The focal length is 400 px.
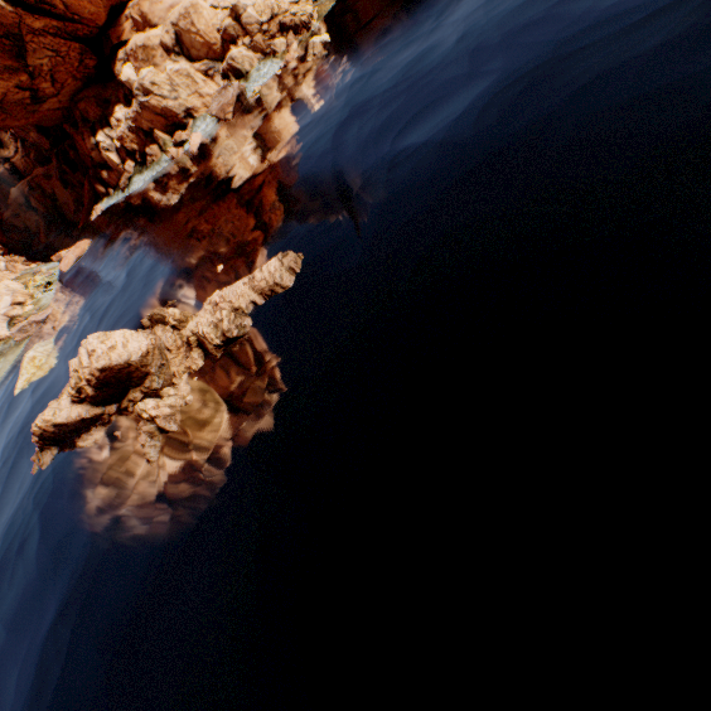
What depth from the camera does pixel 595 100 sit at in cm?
1133

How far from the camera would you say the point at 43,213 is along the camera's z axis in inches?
2916

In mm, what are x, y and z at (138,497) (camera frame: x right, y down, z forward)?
(-7556, 4930, 14498)

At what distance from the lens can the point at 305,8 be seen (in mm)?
38800

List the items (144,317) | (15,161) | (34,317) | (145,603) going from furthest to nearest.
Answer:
(15,161)
(34,317)
(144,317)
(145,603)

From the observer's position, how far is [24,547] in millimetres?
17419

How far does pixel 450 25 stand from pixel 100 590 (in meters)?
28.3

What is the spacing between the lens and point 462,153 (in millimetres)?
13749

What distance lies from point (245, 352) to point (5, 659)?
12.7 meters

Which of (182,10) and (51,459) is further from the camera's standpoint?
(182,10)

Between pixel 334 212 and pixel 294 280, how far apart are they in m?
3.59

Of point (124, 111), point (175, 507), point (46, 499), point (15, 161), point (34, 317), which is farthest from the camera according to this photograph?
point (15, 161)

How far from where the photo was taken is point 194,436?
1438cm

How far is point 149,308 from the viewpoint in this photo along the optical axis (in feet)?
79.0

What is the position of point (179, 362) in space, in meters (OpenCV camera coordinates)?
(-7.68, 0.28, 18.05)

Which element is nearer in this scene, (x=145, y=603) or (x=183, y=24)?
(x=145, y=603)

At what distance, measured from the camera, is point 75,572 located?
1432 cm

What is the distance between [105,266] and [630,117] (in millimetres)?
39254

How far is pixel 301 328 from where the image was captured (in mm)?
13996

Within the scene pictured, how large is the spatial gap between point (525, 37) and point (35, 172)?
83878 mm

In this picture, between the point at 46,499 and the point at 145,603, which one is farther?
the point at 46,499

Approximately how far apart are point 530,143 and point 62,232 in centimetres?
7768

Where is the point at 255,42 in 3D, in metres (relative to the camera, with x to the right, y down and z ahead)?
(-9.93, -31.33, 40.09)
